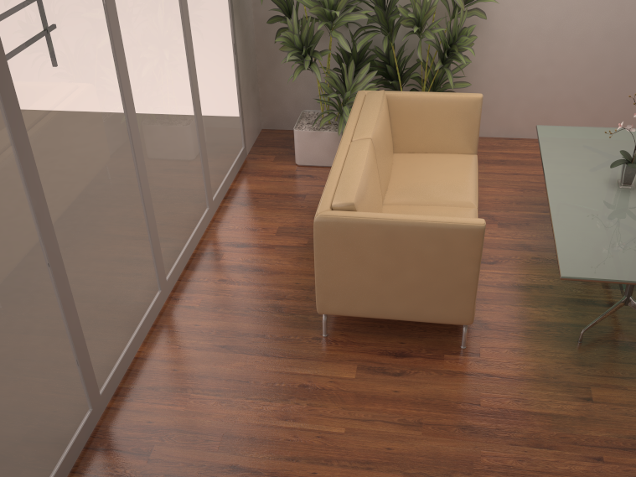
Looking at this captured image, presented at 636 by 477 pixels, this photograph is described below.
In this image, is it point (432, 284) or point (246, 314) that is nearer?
point (432, 284)

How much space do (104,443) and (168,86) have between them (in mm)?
2097

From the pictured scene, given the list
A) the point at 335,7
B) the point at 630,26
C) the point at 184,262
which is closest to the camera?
the point at 184,262

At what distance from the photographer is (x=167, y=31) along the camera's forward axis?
14.3ft

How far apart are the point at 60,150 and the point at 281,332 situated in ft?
5.47

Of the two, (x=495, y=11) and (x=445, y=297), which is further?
(x=495, y=11)

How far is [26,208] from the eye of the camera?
2961mm

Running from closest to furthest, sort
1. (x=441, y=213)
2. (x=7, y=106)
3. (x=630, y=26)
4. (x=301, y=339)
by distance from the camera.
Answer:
1. (x=7, y=106)
2. (x=301, y=339)
3. (x=441, y=213)
4. (x=630, y=26)

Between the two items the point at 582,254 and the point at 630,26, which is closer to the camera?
the point at 582,254

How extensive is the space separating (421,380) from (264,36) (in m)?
3.58

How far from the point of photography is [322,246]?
12.8 feet

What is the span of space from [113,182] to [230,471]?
155cm

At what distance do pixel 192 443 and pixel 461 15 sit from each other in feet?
11.6

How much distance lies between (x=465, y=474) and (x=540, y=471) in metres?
0.34

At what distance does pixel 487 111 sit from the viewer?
250 inches

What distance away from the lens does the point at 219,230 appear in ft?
17.3

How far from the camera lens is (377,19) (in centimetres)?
571

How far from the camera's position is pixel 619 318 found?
4.29 metres

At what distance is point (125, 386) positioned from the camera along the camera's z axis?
3916 mm

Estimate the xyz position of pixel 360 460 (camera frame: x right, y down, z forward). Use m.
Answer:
(0.20, 1.05, 3.43)

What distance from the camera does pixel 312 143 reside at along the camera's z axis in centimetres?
599

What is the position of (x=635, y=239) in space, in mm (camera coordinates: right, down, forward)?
(1677, 8, 3960)

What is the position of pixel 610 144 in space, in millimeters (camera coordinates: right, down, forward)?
(1913, -608, 4948)
